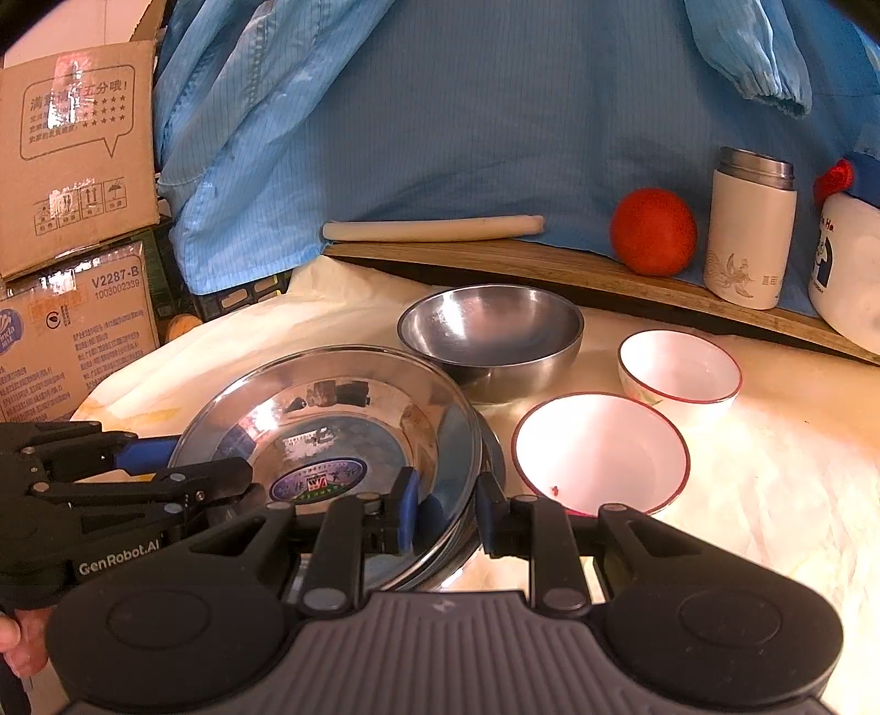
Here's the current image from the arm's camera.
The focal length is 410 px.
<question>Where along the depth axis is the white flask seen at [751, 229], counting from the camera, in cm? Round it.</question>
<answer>The depth is 20 cm.</answer>
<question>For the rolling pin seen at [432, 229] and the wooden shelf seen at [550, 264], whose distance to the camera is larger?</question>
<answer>It's the rolling pin.</answer>
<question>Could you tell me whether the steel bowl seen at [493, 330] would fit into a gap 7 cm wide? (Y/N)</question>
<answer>N</answer>
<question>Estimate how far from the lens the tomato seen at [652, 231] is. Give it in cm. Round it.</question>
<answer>Estimated at 26 cm.</answer>
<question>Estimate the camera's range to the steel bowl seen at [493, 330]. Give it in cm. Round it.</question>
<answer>Approximately 30 cm.</answer>
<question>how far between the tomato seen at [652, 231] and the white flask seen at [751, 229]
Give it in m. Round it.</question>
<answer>It's about 0.08 m.</answer>
